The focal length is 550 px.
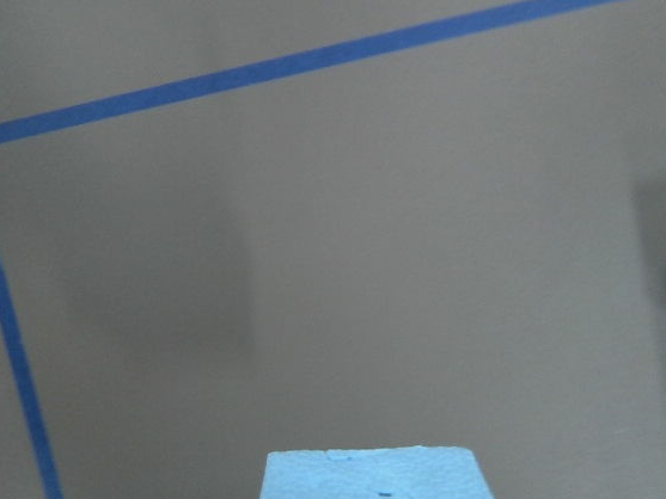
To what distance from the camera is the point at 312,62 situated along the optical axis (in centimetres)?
26.9

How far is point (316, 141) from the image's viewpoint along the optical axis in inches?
10.79

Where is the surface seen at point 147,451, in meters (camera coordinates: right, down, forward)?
(-0.099, 0.108, 0.298)

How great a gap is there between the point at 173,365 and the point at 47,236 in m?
0.09

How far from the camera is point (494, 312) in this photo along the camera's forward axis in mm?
284

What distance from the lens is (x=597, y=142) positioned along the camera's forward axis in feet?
0.89

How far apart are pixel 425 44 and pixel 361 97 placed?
39 millimetres

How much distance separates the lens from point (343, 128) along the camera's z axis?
0.895 ft

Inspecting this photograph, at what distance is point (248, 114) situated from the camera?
0.27 metres

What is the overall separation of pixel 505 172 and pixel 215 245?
14.9 centimetres

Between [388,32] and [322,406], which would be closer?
[388,32]

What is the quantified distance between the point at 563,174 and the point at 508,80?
0.176ft

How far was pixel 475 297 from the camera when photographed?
0.28 meters

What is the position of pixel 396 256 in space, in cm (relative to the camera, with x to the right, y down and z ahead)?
(3.2, 0.3, 28.1)

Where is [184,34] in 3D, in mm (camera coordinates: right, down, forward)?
(-72, -105, 268)

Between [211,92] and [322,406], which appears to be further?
[322,406]

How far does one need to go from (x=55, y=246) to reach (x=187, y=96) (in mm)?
103

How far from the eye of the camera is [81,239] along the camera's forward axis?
0.28m

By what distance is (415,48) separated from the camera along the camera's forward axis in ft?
0.88

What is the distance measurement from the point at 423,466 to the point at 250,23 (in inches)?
8.47
